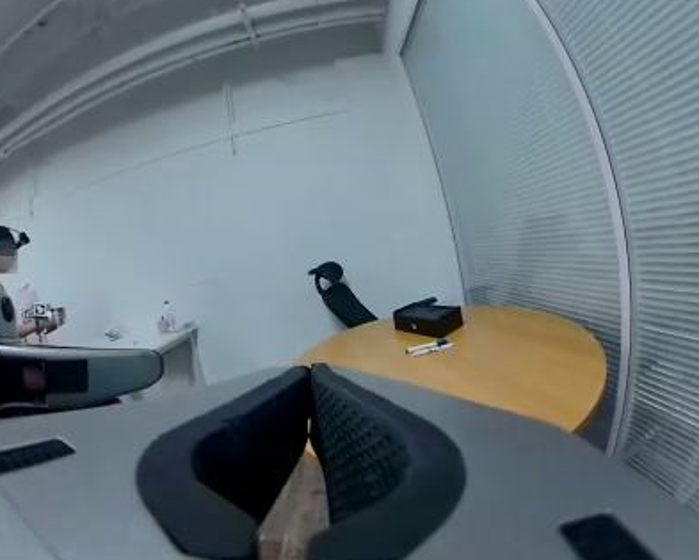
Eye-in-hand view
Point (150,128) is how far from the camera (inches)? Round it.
71 in
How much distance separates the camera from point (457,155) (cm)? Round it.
150 cm
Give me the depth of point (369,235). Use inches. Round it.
81 in
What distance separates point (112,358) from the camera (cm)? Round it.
12 cm
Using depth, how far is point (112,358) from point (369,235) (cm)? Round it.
199 cm
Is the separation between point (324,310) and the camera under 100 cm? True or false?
false
